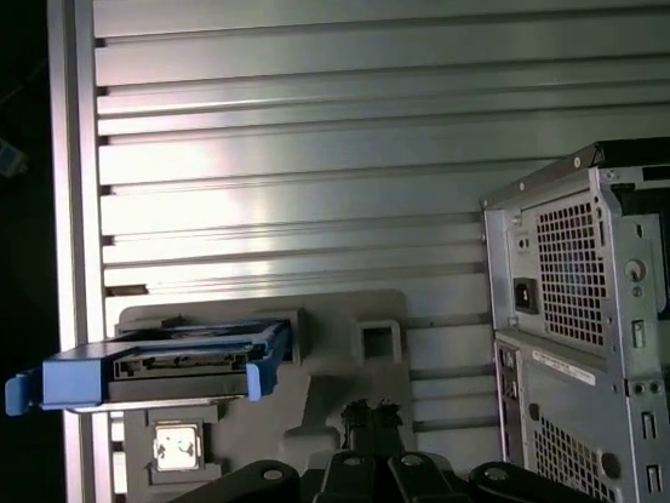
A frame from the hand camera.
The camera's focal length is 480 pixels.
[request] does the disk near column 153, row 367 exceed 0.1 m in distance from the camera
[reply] yes
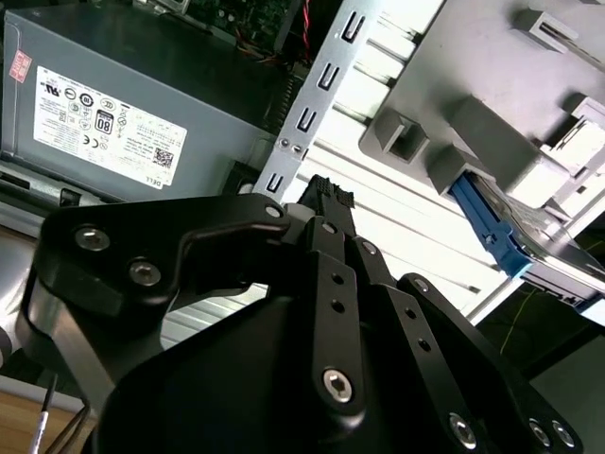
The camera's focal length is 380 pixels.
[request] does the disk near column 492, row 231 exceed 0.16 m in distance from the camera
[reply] yes
